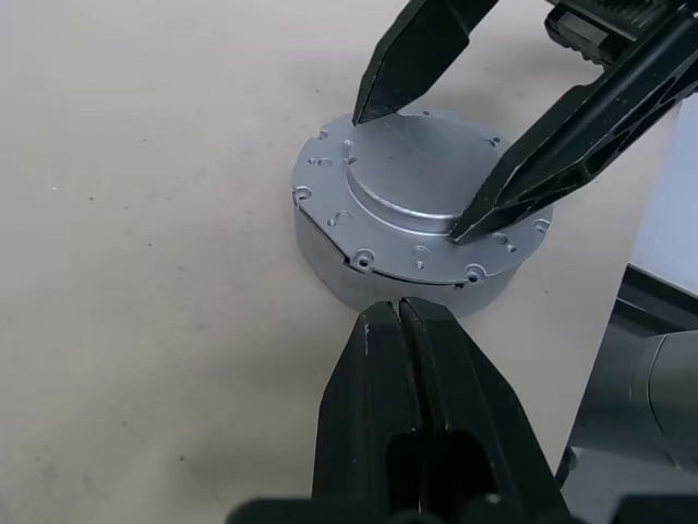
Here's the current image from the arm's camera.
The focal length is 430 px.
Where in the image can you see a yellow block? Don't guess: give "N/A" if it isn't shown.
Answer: N/A
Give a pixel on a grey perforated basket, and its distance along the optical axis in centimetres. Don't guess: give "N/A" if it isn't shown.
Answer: N/A
